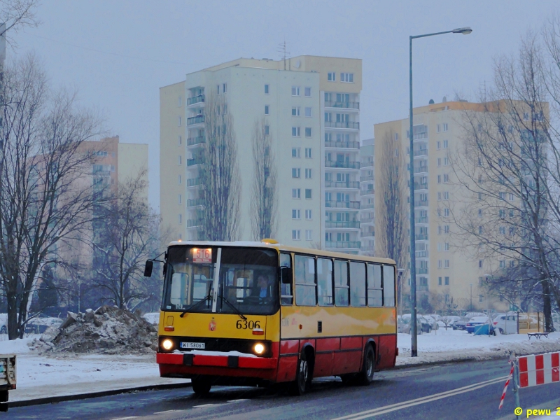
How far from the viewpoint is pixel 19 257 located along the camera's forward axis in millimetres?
42547

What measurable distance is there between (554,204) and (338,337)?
30.5 m

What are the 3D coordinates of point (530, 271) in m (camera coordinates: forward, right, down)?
(54.21, 13.74, 3.39)

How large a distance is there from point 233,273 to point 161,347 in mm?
1863

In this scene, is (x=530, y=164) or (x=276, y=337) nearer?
(x=276, y=337)

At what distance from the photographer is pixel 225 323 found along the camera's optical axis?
57.4ft

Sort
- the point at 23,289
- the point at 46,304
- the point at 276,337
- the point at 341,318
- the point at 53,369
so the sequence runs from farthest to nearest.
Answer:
the point at 46,304 > the point at 23,289 > the point at 53,369 > the point at 341,318 > the point at 276,337

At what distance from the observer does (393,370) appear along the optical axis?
91.7ft

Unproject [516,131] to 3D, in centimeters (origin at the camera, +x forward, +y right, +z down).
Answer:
(5025, 1199, -400)

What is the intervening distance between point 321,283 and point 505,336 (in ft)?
109

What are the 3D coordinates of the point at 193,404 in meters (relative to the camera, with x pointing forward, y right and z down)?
(16.45, -1.44, 3.25)

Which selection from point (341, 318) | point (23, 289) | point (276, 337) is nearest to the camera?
point (276, 337)

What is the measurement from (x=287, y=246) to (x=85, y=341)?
1513 centimetres

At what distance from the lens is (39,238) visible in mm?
43960

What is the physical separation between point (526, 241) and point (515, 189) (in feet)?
9.67

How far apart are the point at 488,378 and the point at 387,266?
141 inches

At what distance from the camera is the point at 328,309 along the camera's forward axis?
65.9 feet

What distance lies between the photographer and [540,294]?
1970 inches

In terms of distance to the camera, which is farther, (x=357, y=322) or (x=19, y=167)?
(x=19, y=167)

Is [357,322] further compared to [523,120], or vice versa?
[523,120]

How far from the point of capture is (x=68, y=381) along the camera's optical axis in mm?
20851

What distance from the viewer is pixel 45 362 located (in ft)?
87.4

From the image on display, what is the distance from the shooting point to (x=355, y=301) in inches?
855
